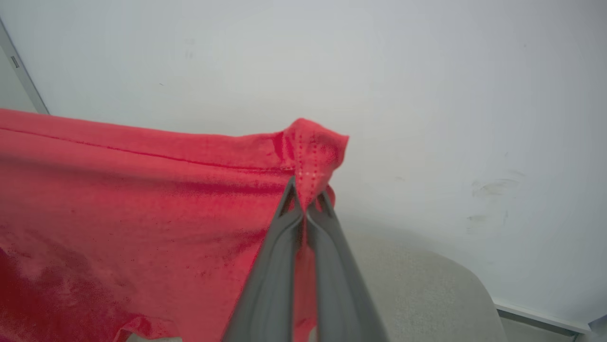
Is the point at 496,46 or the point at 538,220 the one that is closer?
the point at 496,46

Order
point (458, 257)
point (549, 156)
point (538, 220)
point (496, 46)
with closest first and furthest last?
point (496, 46) < point (549, 156) < point (538, 220) < point (458, 257)

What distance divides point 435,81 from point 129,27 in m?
0.67

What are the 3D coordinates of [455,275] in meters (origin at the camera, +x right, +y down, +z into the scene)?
(0.290, 0.202, 0.430)

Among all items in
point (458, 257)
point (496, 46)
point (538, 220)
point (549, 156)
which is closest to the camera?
point (496, 46)

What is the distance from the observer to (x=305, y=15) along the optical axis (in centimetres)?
41.4

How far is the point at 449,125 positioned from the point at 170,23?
61.8 cm

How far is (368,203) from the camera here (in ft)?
2.00

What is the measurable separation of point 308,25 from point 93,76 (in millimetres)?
647

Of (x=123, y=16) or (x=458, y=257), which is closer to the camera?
(x=123, y=16)

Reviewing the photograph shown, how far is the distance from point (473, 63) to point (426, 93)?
83mm

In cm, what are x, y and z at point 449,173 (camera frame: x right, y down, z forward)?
(32.2, 1.0, 50.2)

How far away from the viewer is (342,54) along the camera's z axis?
433mm

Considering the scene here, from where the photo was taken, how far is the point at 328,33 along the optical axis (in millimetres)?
420

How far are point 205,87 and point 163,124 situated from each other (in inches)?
8.21

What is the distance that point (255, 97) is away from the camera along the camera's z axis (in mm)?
533

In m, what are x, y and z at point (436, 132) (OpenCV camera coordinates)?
(0.270, -0.073, 0.463)

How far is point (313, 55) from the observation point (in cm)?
44.8

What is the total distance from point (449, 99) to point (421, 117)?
0.06 metres

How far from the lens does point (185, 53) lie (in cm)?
52.1

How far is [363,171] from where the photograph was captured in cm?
56.1

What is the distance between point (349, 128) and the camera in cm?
51.0
